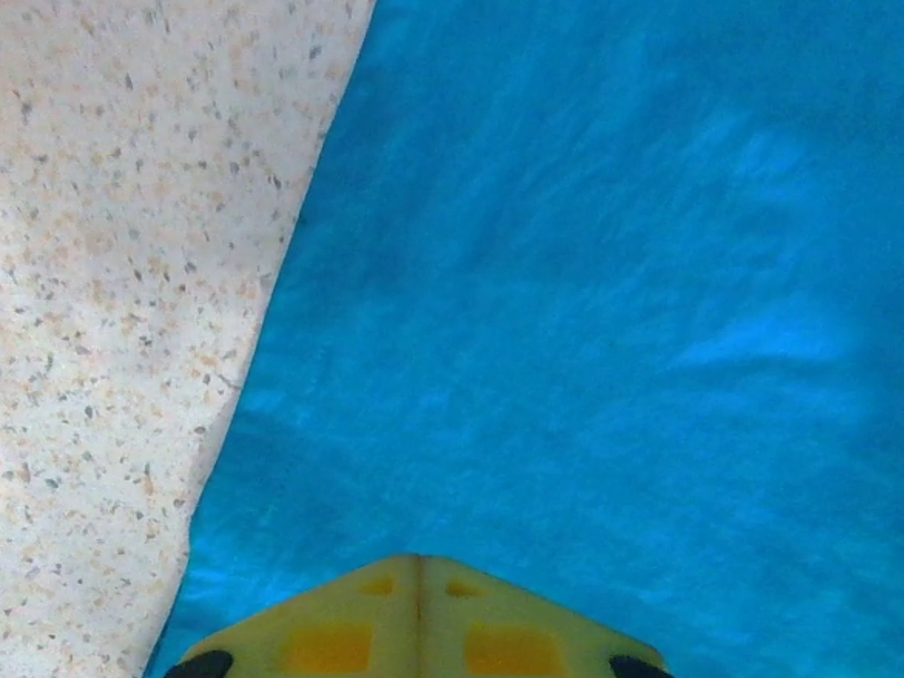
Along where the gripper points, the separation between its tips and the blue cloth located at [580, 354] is 87 mm.
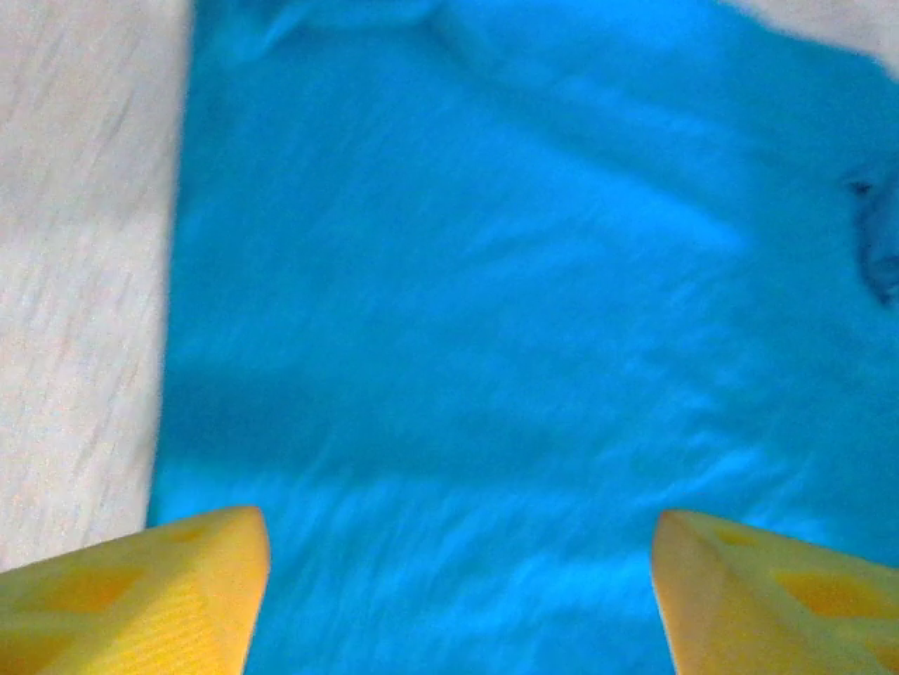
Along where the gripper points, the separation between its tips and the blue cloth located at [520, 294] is 164 mm.
